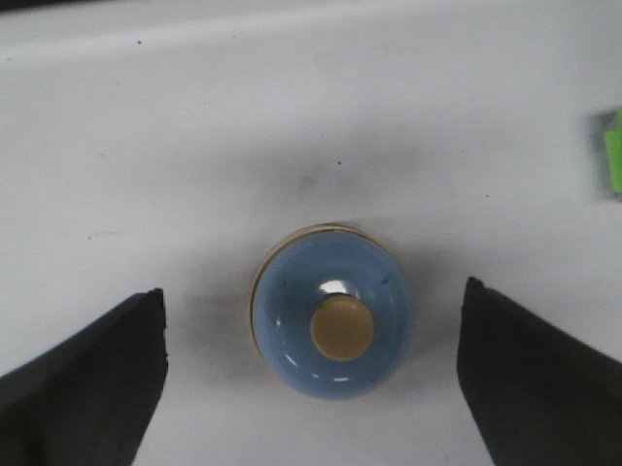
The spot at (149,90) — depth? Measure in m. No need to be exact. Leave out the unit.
0.19
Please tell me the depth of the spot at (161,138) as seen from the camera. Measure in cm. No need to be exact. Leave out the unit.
19
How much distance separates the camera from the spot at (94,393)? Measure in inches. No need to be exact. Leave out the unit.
3
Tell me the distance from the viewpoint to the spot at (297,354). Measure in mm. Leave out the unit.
157
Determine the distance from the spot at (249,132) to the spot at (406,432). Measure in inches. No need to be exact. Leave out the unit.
5
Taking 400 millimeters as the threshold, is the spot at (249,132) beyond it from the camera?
no
